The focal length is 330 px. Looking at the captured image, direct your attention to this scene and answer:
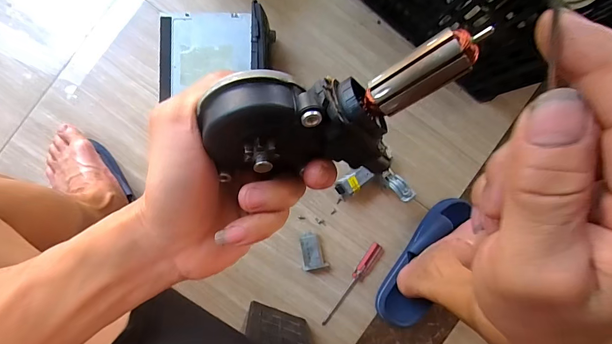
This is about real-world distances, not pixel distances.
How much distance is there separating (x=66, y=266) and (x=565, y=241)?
0.225 meters

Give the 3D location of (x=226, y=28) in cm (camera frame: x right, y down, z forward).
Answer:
(-13.3, -23.8, 54.7)

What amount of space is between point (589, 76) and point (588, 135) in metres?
0.019

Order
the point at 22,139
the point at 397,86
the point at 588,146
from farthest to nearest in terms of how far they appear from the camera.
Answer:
the point at 22,139 → the point at 397,86 → the point at 588,146

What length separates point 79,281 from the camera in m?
0.172

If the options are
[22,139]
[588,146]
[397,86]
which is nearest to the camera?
[588,146]

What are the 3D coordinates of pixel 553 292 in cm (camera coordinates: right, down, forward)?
(8.3, 4.1, 11.6)

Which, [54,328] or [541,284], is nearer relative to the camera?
[541,284]

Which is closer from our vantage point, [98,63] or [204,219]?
[204,219]

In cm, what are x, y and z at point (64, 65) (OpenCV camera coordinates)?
(-47.1, -20.8, 62.4)

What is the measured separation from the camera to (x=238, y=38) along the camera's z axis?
548 mm

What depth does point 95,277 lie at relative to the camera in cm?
17.4

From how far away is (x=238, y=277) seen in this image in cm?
67.3

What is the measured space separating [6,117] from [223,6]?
0.471m

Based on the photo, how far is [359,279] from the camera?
68.2 centimetres

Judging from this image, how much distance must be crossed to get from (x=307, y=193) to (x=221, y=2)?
1.372 ft

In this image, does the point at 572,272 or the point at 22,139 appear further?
the point at 22,139

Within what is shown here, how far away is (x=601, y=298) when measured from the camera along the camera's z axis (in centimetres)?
11.5

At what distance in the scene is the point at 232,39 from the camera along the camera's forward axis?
0.549 meters

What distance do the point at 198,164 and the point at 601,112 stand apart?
0.534 ft

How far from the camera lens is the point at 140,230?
0.172 meters

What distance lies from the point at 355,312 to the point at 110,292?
0.593 meters

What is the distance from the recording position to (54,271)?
17.2 cm
